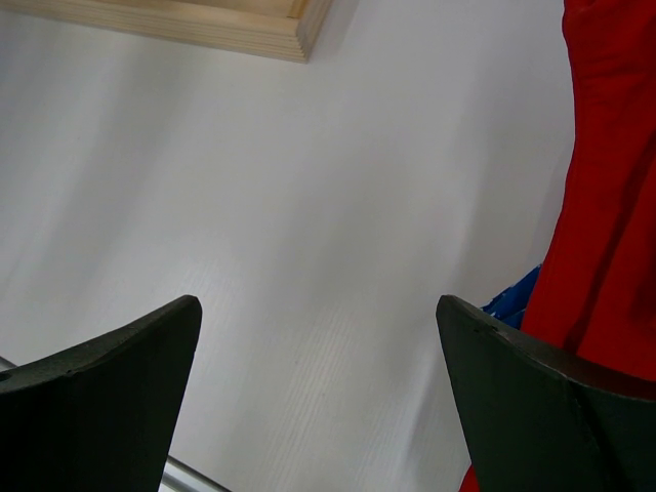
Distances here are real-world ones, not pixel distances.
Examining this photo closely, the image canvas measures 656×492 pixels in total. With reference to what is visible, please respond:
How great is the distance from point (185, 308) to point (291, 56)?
0.41 metres

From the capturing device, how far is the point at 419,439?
34.9 centimetres

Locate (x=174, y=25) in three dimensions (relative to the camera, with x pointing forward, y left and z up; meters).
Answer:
(0.480, 0.185, 0.271)

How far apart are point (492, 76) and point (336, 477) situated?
1.383 ft

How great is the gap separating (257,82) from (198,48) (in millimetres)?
104

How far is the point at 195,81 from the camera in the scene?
49.3 centimetres

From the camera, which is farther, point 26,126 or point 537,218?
point 26,126

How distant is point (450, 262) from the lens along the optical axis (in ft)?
1.24

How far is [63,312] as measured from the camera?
1.488 ft

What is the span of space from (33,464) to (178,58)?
541mm

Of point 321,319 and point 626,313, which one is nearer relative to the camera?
point 626,313

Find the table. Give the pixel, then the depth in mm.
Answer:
(309, 205), 423 mm

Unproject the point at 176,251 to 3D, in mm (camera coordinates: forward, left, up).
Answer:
(442, 167, -2)

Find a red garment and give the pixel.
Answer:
(610, 154)

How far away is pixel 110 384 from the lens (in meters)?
0.09

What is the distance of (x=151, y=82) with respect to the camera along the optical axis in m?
0.51

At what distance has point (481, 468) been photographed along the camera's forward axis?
111 mm

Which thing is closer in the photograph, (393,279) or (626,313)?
(626,313)

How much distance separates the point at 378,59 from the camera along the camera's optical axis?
1.469ft
